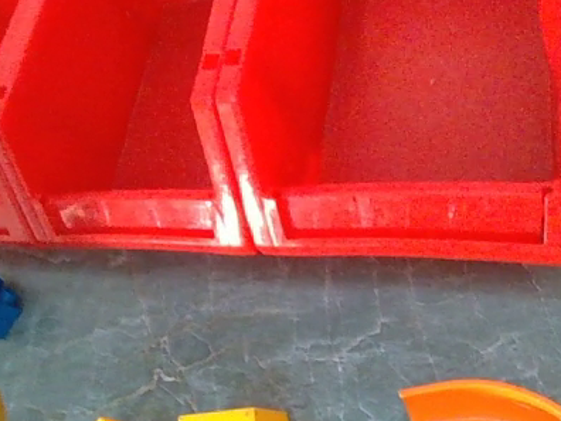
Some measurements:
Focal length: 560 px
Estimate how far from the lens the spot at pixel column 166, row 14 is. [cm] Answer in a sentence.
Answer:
It's 34.3 centimeters away.
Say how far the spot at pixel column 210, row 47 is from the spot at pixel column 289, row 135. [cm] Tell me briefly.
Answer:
Roughly 4.8 centimeters.
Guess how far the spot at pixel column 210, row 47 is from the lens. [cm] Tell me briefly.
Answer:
Somewhere near 20.6 centimeters.
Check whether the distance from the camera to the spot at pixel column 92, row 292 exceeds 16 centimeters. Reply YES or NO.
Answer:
YES
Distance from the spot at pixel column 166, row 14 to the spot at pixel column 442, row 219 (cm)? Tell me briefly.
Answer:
Around 23.5 centimeters.
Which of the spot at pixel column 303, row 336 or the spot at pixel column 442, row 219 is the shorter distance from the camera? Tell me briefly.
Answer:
The spot at pixel column 442, row 219.
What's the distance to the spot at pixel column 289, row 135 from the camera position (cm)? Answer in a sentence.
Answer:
Its depth is about 22.8 centimeters.
